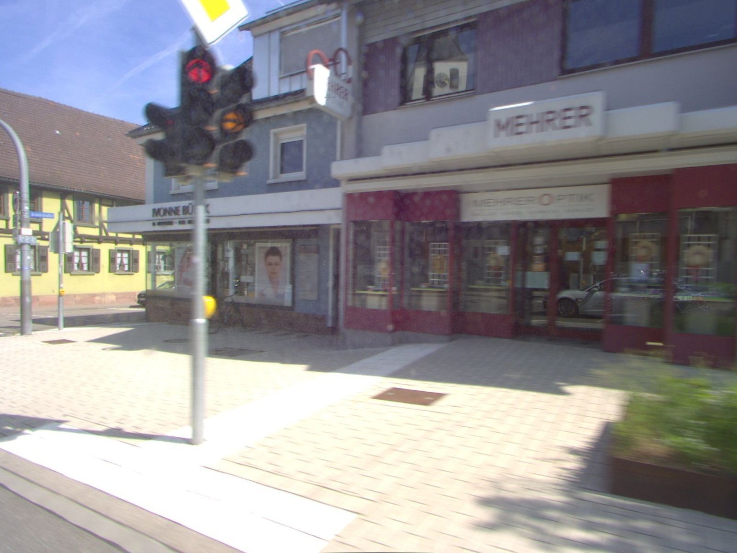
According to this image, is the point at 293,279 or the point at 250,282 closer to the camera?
the point at 293,279

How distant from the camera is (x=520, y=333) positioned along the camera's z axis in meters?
8.69

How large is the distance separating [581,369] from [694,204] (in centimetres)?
256

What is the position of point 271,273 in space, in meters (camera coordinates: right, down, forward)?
(-2.99, -0.10, 13.94)

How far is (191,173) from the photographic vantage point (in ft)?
14.2

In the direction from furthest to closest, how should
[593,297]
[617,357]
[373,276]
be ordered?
[373,276], [593,297], [617,357]

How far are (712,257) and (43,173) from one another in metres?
31.2

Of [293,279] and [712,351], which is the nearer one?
[712,351]

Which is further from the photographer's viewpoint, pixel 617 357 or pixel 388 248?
pixel 388 248

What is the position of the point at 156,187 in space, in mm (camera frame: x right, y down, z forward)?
(-2052, -826, 4422)

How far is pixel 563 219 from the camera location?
7541 millimetres

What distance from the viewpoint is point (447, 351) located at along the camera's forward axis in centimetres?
736

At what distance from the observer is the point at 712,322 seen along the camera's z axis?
5.68m

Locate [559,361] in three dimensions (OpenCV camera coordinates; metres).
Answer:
(2.76, 1.18, 6.48)

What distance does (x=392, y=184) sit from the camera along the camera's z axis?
825cm

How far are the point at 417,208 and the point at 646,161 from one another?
12.2 ft

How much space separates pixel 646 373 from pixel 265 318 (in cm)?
998

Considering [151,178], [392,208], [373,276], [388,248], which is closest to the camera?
[151,178]

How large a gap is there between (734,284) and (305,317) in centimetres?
937

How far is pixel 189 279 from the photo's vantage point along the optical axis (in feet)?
51.6

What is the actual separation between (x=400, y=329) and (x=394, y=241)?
267cm

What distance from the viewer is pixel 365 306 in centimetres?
924

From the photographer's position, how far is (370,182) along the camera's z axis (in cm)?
864
